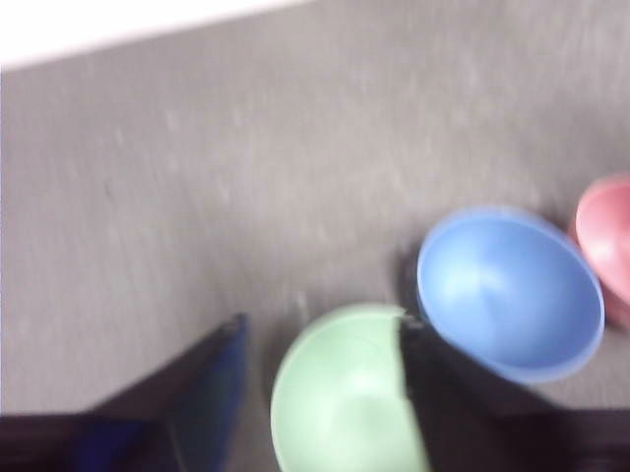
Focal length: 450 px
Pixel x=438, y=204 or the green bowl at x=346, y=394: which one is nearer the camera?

Should be the green bowl at x=346, y=394.

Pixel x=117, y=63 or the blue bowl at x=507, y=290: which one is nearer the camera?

Should be the blue bowl at x=507, y=290.

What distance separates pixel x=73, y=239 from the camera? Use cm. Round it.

I'd estimate 48 cm.

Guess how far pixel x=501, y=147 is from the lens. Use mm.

It's 574 mm away.

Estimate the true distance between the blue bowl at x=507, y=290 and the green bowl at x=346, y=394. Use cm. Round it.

Approximately 19 cm.

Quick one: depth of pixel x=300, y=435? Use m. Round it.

About 0.34 m.

